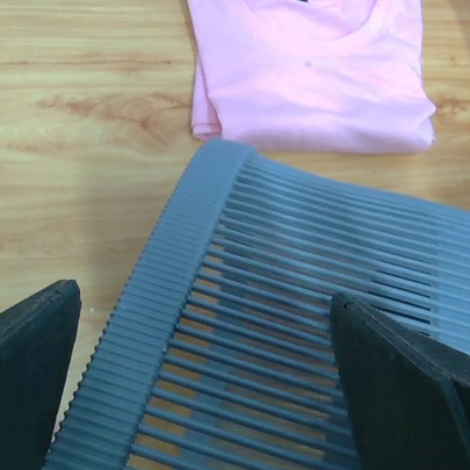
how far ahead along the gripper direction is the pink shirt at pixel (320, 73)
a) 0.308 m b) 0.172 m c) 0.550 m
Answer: a) 0.308 m
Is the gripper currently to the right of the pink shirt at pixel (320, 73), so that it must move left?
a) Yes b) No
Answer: b) No
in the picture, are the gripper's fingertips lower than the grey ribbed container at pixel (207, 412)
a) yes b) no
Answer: b) no
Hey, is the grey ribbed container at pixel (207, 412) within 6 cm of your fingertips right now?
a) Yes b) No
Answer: a) Yes
